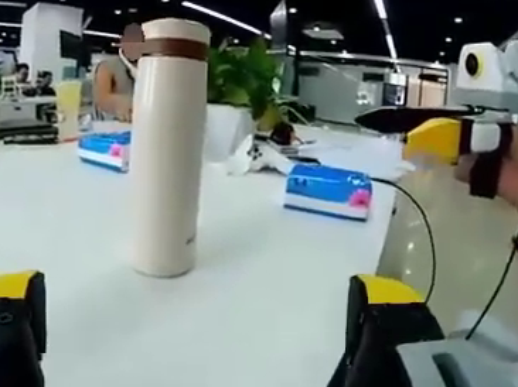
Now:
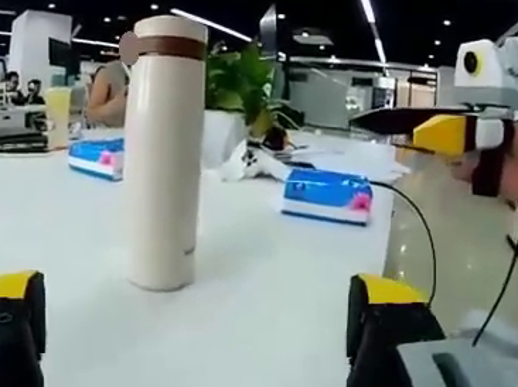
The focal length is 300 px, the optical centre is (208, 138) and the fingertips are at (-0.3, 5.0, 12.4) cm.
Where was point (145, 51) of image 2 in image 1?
[149, 52]
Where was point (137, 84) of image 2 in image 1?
[142, 83]
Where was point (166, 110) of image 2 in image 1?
[169, 109]
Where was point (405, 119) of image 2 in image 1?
[408, 118]
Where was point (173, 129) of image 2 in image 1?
[175, 127]
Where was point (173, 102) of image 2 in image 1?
[176, 101]
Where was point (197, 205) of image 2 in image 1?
[198, 198]
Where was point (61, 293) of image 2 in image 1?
[68, 280]
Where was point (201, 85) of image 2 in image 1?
[203, 85]
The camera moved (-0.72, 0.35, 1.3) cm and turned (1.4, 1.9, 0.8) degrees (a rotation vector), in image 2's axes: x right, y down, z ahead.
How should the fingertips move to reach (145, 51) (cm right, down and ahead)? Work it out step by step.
Same point in image 1: (149, 52)
Lens distortion: small
With the camera's turn undone = (149, 52) rotated by (-1.4, -1.9, -0.8) degrees = (138, 60)
Shift in y = 60 − 51 = 9 px, too small to triangulate
Depth by eye ≈ 21.2 cm
Right of the camera ≈ -4.7 cm
Down from the camera ≈ -6.5 cm
From the fingertips = (right, down, depth) − fingertips = (-4.7, -6.5, 21.2) − (-0.3, 5.0, 12.4) = (-4.4, -11.5, 8.8) cm
Would closing now pinch that exact spot? no
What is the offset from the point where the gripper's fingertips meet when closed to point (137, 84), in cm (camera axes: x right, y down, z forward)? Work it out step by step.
Same point in image 1: (142, 83)
Lens distortion: small
With the camera's turn undone = (142, 83) rotated by (-1.4, -1.9, -0.8) degrees = (131, 91)
Shift in y = 91 − 84 = 7 px, too small to triangulate
Depth by eye ≈ 21.7 cm
Right of the camera ≈ -5.3 cm
Down from the camera ≈ -4.1 cm
From the fingertips = (right, down, depth) − fingertips = (-5.3, -4.1, 21.7) − (-0.3, 5.0, 12.4) = (-5.0, -9.1, 9.3) cm
Would closing now pinch that exact spot? no
